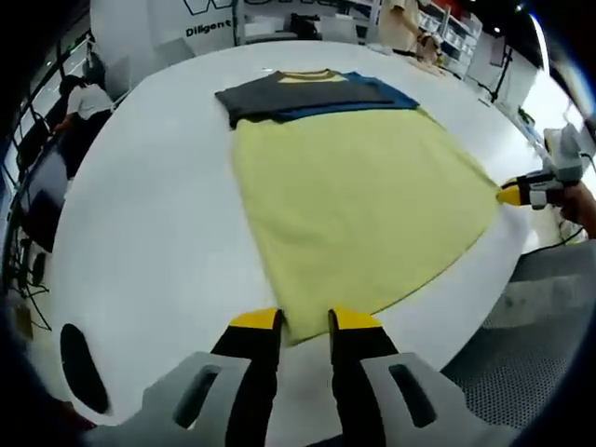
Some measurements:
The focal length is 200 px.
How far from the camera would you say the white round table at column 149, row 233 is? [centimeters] 14.4 cm.
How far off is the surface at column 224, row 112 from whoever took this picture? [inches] 9.6 in.
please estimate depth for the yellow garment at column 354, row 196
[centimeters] 17.1 cm.
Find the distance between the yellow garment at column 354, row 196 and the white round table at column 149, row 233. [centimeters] 19.4 cm.
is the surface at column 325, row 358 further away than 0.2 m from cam No.
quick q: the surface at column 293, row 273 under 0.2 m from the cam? Yes.
